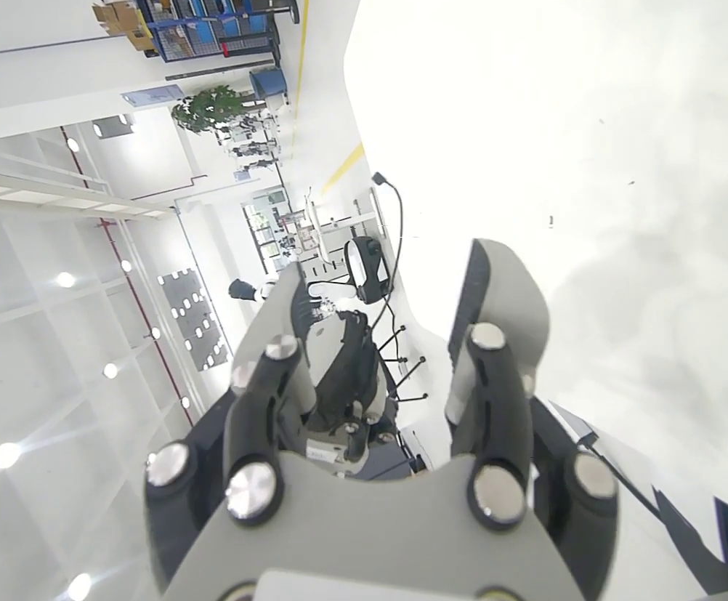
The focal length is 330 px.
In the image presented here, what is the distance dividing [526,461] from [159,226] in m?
8.537

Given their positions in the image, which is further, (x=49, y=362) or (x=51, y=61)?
(x=49, y=362)

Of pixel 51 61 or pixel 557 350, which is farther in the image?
pixel 51 61

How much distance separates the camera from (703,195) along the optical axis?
0.540ft

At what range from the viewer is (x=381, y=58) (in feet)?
1.469

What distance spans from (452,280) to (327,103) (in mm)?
3450

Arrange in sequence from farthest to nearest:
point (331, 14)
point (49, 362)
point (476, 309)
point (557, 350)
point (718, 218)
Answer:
1. point (49, 362)
2. point (331, 14)
3. point (557, 350)
4. point (718, 218)
5. point (476, 309)

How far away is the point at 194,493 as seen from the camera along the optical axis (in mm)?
73

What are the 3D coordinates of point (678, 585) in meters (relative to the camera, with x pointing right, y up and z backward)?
(1.071, -0.953, -1.168)

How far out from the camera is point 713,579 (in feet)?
1.972

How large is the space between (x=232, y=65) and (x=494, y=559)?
18.203ft

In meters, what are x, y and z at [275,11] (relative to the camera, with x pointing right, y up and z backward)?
(-0.895, 2.941, -2.990)

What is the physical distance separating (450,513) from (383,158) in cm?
61.0

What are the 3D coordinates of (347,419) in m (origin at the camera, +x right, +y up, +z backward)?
(-0.009, -0.065, -0.192)

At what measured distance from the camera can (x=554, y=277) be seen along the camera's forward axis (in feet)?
0.958

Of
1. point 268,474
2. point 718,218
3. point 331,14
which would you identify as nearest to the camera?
point 268,474

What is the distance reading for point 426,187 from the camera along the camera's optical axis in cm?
46.7

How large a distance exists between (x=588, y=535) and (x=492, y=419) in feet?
0.078

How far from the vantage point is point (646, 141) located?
0.178 meters

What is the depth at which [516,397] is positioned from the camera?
0.075 meters

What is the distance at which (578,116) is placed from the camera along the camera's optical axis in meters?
0.210

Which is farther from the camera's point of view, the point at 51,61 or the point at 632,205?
the point at 51,61

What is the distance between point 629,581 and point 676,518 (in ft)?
3.793
